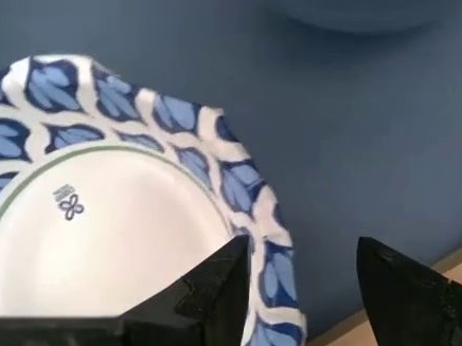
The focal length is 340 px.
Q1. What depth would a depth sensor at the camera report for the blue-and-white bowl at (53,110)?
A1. roughly 5.2 in

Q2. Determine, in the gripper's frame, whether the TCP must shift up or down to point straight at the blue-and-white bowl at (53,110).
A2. up

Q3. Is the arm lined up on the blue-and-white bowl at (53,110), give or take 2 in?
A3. no

